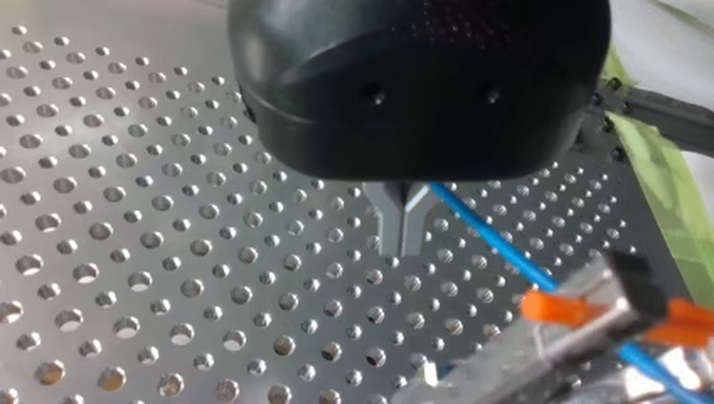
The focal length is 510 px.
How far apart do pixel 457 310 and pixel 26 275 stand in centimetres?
18.3

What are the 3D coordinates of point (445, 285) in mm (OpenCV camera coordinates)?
(41, 34, 256)

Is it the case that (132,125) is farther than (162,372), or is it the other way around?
(132,125)

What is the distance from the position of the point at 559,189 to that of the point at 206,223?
0.223 metres

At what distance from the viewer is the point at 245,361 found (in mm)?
201

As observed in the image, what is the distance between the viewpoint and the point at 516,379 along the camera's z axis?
0.211 feet

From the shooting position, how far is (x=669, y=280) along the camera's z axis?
0.312 metres

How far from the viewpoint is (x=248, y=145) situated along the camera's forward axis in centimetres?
26.6

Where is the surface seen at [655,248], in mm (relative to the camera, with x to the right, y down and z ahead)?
(186, 19, 326)

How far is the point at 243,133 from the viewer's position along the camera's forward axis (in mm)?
270

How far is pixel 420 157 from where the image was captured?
0.086 m

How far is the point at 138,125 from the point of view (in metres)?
0.252

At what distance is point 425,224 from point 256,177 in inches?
3.54

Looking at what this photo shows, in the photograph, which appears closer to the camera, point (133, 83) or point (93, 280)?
point (93, 280)

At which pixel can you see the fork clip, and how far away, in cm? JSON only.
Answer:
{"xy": [590, 307], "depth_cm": 5.2}

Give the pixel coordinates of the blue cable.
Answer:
[495,244]

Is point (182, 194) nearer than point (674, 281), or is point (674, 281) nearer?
point (182, 194)

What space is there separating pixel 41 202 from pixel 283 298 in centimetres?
10.7

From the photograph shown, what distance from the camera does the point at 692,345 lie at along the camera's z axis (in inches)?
2.26
